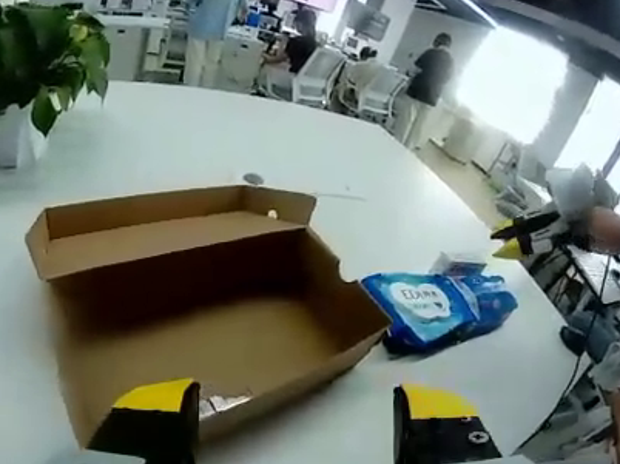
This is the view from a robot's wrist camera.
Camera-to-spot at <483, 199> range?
336.9 cm
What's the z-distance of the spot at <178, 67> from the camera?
253.7 cm
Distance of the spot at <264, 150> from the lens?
72.6 cm
